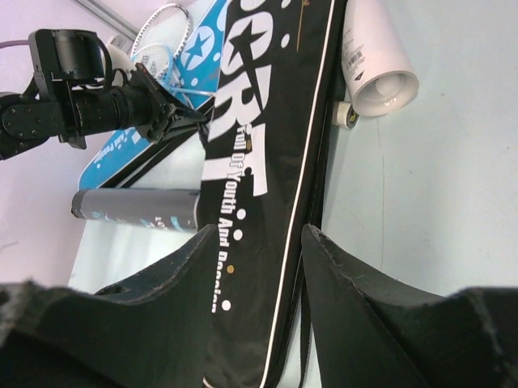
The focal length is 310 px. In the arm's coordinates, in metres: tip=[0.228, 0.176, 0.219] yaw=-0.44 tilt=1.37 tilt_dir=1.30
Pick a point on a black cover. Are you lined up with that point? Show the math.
Black cover: at (279, 54)
Going straight down, the gripper lands at: (390, 271)
Offset right in the picture ≈ -0.064 m
Offset up in the picture ≈ 0.251 m
Picture right, in the arm's axes = (cos(yaw), sin(yaw)) = (cos(-0.44), sin(-0.44)) = (0.905, -0.426)
Picture up, in the arm's axes = (-sin(yaw), cos(yaw)) = (0.426, 0.905)
Move = offset right · picture right + offset up · picture up = -0.064 · (0.905, -0.426) + 0.251 · (0.426, 0.905) = (0.049, 0.254) m
Goal = tip + move = (0.228, 0.176) + (0.049, 0.254) = (0.277, 0.430) m
Length of the move = √(0.049² + 0.254²) = 0.259 m
Lined up (within 0.02 m)? 0.259 ≥ 0.02, so no
